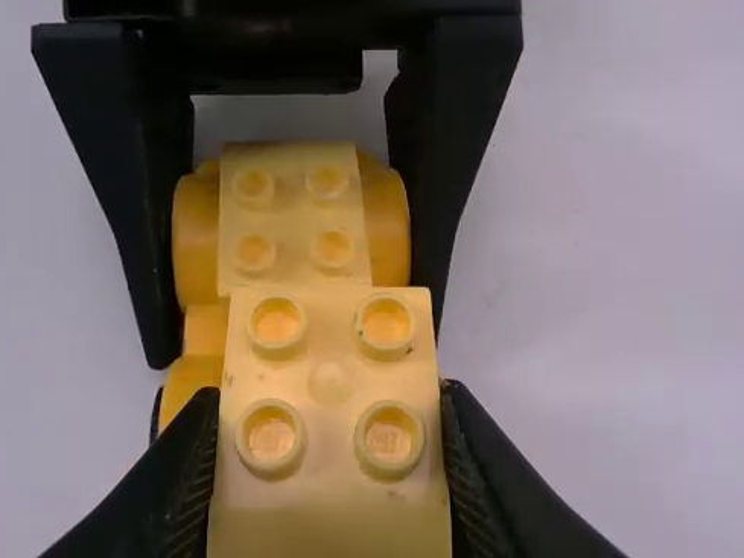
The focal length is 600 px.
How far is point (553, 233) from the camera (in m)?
0.180
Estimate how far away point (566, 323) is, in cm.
16.4
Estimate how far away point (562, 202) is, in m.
0.186
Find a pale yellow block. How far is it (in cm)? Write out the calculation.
Position in the image: (330, 462)
Opposite edges: (221, 420), (438, 420)
Span in pixels = 438 − 221 = 217 px
Physical span ≈ 3.1 cm
Distance = focal length × physical span ÷ span in pixels = 600 × 3.1 ÷ 217 = 8.6 cm
